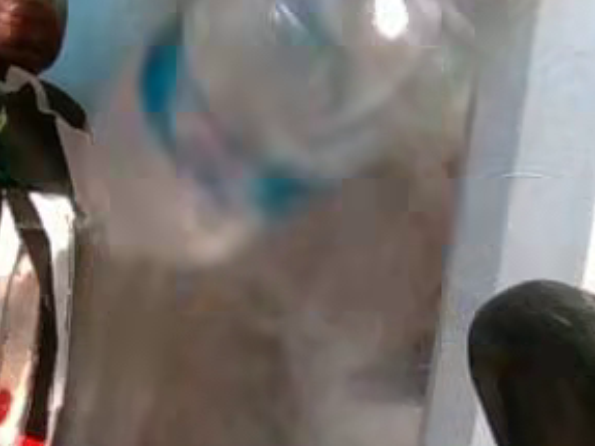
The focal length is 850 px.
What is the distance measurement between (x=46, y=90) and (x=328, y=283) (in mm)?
154

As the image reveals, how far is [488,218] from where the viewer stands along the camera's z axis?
157 mm

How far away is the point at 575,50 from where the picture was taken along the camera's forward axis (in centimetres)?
14.8

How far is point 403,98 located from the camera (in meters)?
0.18

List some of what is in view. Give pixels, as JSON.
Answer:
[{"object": "clear water bottle", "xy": [312, 48]}]

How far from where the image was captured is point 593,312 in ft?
0.30

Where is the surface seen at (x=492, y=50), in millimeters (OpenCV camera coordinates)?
(34, -31, 159)

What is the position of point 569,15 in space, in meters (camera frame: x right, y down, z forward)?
(0.044, -0.034, 0.149)

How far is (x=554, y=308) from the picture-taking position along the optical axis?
9.6 centimetres

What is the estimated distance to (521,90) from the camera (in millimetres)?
154

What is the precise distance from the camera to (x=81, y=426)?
30.7 centimetres

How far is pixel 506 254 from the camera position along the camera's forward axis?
0.500 ft
